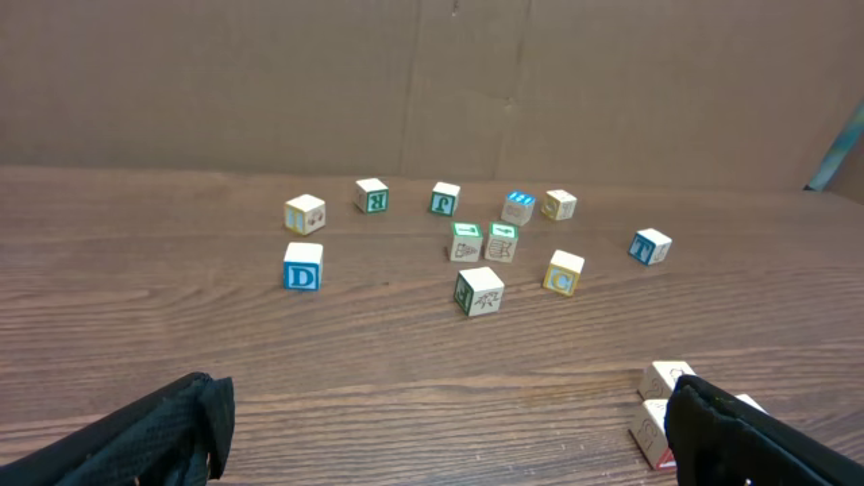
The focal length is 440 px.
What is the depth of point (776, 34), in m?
0.668
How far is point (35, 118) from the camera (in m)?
0.504
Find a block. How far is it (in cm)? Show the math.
Location: (478, 294)
Edge pixels: (453, 295), (504, 287)
Apparent size = sqrt((504 - 453)^2 + (295 - 287)^2) = 52 px
True size ≈ 4.7 cm
Depth = focal length * true size / apparent size = 440 * 4.7 / 52 = 39.8 cm
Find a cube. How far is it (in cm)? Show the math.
Location: (650, 247)
Edge pixels: (634, 239), (665, 254)
Apparent size = sqrt((665 - 634)^2 + (254 - 239)^2) = 34 px
True size ≈ 3.9 cm
Depth = focal length * true size / apparent size = 440 * 3.9 / 34 = 50.5 cm
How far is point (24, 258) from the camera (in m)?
0.366
